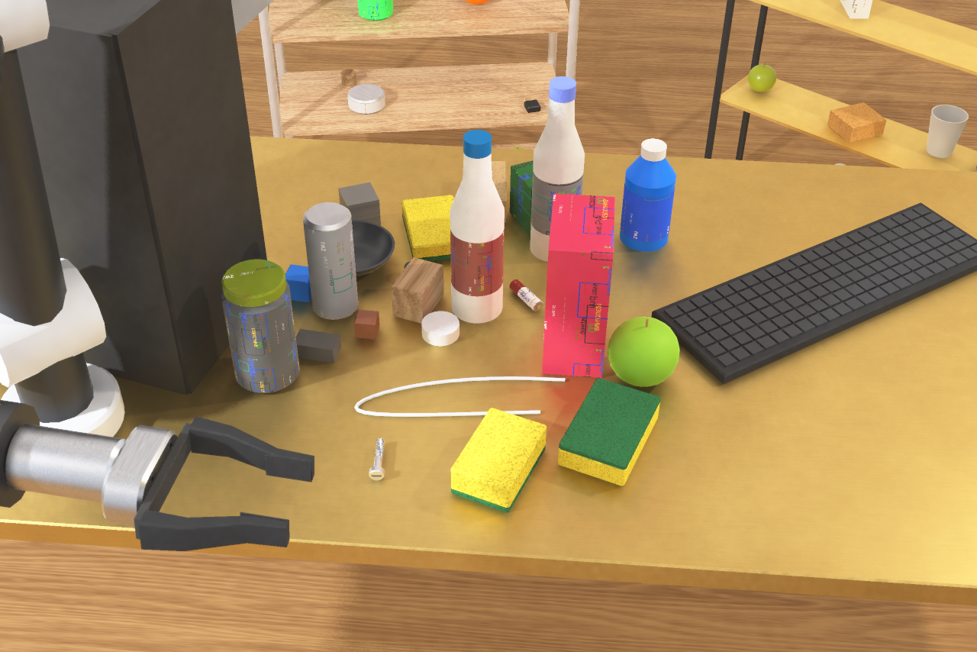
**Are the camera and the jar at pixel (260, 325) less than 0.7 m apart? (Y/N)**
N.

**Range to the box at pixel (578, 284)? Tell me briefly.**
Roughly 1.25 m.

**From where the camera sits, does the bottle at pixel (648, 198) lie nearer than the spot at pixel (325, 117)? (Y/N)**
Y.

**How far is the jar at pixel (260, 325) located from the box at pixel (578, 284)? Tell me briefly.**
Just about 0.33 m.

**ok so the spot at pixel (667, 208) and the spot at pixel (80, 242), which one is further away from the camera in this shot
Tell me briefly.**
Farther: the spot at pixel (667, 208)

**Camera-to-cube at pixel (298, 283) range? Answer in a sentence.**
It's 1.41 m away.

